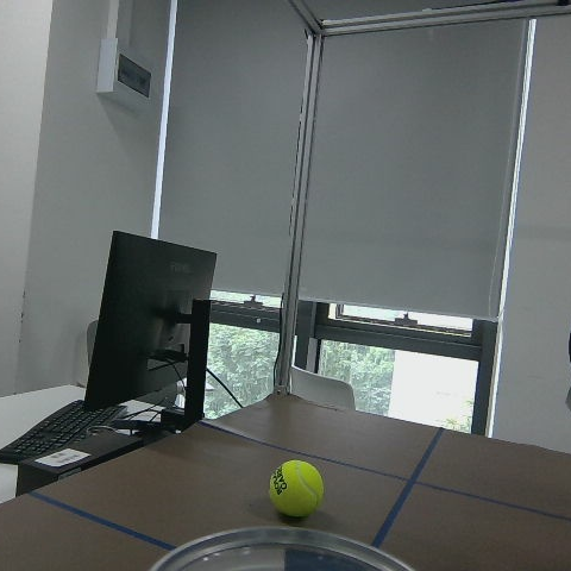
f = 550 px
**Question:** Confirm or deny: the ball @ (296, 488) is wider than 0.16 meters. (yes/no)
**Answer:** no

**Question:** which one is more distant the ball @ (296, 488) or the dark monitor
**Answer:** the dark monitor

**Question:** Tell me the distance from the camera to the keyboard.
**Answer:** 1.200 meters from the camera.

